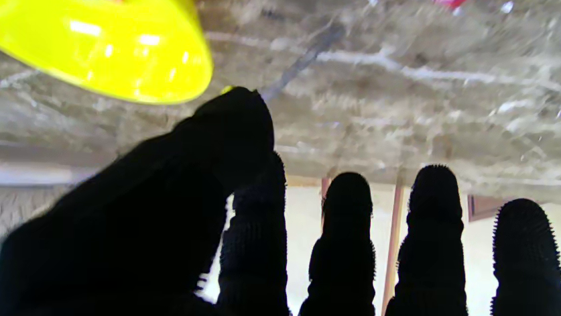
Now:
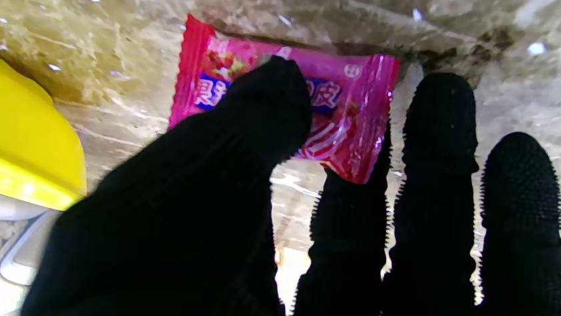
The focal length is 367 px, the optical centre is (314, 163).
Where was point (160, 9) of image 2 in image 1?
out of view
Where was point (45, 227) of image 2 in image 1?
hidden
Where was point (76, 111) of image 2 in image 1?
out of view
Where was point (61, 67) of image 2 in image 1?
out of view
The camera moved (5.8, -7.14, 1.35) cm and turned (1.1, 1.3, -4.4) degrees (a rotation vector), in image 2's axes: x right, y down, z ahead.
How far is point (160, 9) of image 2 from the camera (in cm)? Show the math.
In image 1: out of view, so can't triangulate
Depth ≈ 11.0 cm
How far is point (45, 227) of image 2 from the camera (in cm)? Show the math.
In image 1: hidden, so can't triangulate
Depth ≈ 49.9 cm
